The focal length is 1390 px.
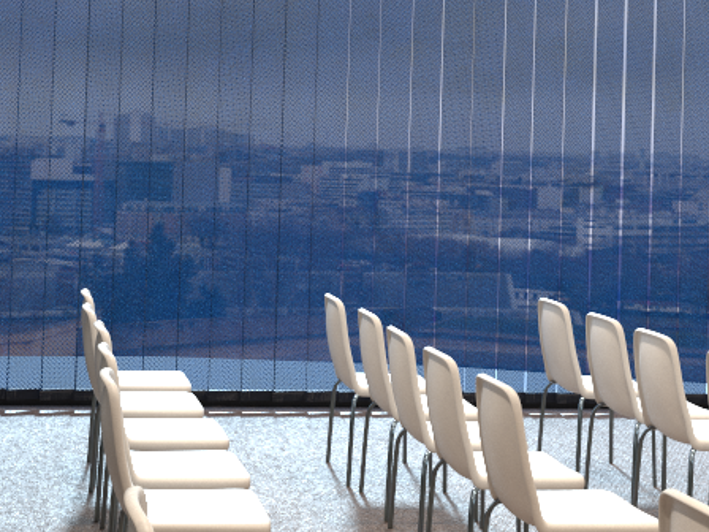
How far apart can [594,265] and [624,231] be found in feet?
0.97

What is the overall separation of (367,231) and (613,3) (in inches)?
86.8

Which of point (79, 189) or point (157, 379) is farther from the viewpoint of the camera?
point (79, 189)

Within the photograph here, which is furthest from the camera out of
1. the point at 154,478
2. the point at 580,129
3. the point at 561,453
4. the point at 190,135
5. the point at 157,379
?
the point at 580,129

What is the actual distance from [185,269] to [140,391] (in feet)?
6.37

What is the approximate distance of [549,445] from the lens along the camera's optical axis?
8155mm

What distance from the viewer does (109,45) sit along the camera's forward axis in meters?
8.36

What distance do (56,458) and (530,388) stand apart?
130 inches

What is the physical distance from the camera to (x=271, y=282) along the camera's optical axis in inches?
344

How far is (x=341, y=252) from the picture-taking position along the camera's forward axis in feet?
29.0

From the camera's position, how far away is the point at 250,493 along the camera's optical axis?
478 centimetres

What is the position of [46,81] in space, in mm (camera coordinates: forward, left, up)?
(8310, 1881, 1121)

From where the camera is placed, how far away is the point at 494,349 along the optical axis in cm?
911

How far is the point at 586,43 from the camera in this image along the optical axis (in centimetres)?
907

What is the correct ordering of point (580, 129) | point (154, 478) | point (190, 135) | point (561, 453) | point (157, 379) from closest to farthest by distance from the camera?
point (154, 478)
point (157, 379)
point (561, 453)
point (190, 135)
point (580, 129)

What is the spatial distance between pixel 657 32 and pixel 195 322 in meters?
3.54

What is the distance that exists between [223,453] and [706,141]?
16.7 feet

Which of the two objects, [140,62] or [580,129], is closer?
[140,62]

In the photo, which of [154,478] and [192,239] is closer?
[154,478]

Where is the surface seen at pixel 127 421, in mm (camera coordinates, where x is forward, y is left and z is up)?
(5861, 952, -647)

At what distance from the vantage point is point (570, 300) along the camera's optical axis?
9175 millimetres

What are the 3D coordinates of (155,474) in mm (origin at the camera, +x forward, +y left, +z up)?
(5014, 710, -734)

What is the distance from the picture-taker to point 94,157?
330 inches
